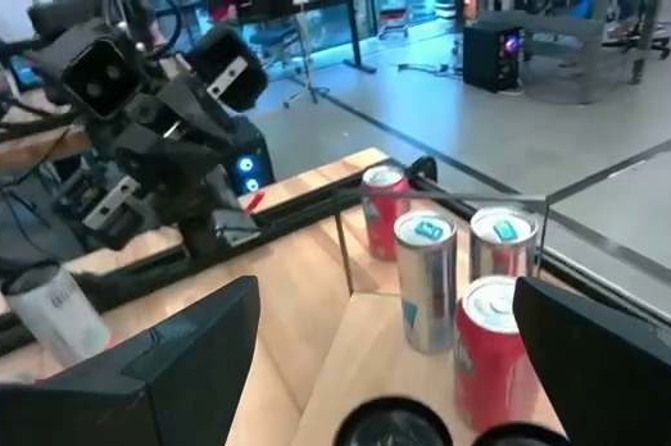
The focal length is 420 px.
The depth of the red can at x=495, y=378 is 28.6 centimetres.
The distance separating the canned beverage at x=425, y=228 from the fingertips is 24.8 centimetres.
Seen from the wrist camera, the red can at x=495, y=378 is offset from the fingertips by 8.4 centimetres to the right.
The TCP, moving up or down in the tool frame to center on the red can at x=495, y=378, needs to go 14.2 centimetres down.
